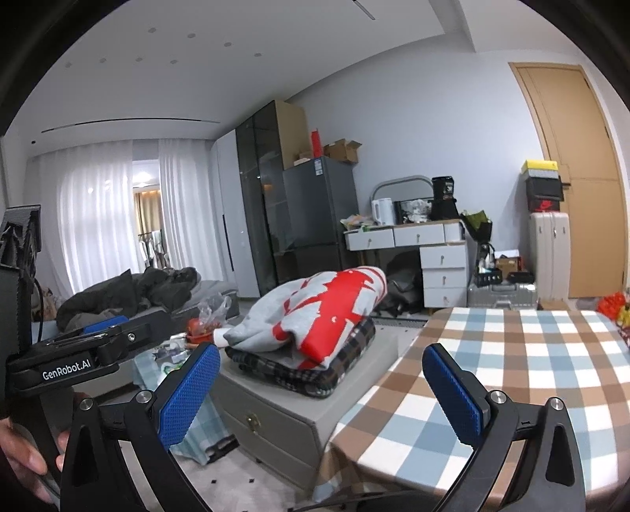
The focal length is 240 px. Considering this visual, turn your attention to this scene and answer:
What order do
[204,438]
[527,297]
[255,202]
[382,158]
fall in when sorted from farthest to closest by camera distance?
[255,202] > [382,158] > [527,297] > [204,438]

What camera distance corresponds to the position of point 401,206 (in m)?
1.75

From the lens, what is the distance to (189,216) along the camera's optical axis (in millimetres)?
2577

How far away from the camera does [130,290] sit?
1.17m

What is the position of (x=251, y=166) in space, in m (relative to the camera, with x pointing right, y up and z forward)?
(-0.774, 1.159, 2.387)

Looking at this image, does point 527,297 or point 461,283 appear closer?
point 527,297

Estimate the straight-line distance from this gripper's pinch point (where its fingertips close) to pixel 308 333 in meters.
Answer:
0.26

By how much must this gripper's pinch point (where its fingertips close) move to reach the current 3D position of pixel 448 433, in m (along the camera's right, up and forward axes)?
(0.166, -0.175, 0.109)

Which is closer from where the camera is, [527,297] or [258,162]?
[527,297]

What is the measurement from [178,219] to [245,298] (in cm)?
127.8

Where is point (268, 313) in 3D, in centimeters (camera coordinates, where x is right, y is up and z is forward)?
(-11.3, -8.5, 49.5)

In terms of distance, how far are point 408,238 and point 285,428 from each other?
58.23 inches

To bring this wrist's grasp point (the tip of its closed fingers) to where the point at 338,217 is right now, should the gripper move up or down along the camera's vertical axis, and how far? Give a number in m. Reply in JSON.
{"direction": "up", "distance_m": 0.487}

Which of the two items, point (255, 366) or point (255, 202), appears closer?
point (255, 366)

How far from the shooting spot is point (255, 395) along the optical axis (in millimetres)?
407

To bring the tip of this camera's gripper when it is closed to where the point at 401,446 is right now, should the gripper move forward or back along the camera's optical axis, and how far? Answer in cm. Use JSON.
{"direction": "forward", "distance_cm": 11.2}

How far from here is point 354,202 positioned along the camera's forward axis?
7.199ft

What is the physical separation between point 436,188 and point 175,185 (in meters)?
2.76

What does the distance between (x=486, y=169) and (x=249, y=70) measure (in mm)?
2259

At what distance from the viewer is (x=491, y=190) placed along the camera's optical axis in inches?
59.58

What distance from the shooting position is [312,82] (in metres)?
2.06

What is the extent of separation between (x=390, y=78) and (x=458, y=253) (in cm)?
176.1

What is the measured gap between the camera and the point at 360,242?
1787mm

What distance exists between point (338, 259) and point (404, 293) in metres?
0.58

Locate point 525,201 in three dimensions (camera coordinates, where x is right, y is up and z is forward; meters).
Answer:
(1.599, 0.559, 1.357)

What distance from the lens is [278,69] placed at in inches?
67.54

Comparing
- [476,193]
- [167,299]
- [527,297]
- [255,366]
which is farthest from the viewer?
[476,193]
